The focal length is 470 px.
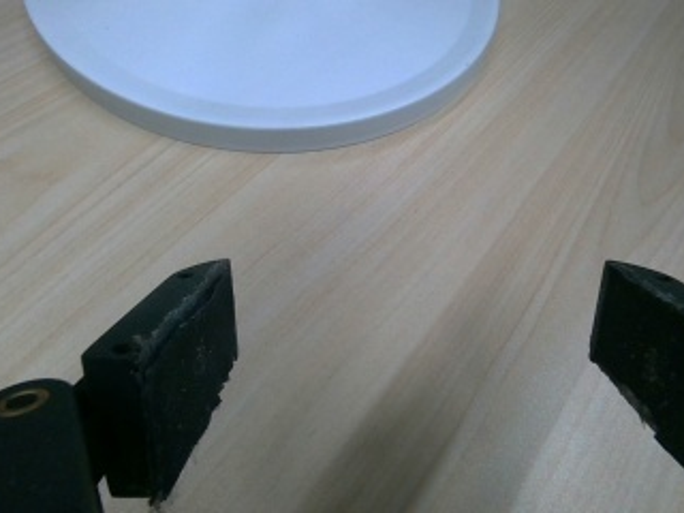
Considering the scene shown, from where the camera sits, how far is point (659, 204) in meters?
0.176

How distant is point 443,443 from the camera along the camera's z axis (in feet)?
0.432

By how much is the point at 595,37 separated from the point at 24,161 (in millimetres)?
255

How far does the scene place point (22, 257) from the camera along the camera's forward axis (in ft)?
0.497

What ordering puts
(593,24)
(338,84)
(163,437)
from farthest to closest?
(593,24), (338,84), (163,437)

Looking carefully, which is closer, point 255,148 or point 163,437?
point 163,437

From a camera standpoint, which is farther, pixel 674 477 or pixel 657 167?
pixel 657 167

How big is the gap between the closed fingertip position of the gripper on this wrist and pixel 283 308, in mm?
51

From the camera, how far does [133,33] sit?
0.622 ft

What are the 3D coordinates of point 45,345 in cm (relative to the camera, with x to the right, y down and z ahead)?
(-8.5, 2.6, 13.9)

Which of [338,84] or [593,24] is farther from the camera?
[593,24]

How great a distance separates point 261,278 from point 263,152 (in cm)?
5.2

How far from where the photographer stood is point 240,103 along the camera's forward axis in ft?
0.573

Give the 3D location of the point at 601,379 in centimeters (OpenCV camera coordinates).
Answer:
(8.3, 3.9, 14.2)

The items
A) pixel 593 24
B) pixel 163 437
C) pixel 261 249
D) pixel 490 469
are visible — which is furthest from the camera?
pixel 593 24

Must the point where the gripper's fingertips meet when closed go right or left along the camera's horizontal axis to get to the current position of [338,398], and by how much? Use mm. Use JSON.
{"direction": "left", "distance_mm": 18}

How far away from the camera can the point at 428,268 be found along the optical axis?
0.157 meters

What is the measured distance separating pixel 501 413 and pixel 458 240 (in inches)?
2.35

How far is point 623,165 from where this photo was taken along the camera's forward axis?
184mm

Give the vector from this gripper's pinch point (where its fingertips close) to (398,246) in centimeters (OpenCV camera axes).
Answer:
(0.2, -1.1, 4.8)

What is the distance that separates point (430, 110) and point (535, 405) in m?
0.119

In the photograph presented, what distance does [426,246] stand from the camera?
0.528 ft

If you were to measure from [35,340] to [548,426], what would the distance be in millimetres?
153

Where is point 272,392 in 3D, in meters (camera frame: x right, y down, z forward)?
(-0.020, 0.039, 0.136)

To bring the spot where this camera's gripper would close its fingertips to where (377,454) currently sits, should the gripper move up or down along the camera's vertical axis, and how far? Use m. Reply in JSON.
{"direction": "down", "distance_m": 0.048}

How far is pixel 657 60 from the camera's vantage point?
21.7 centimetres
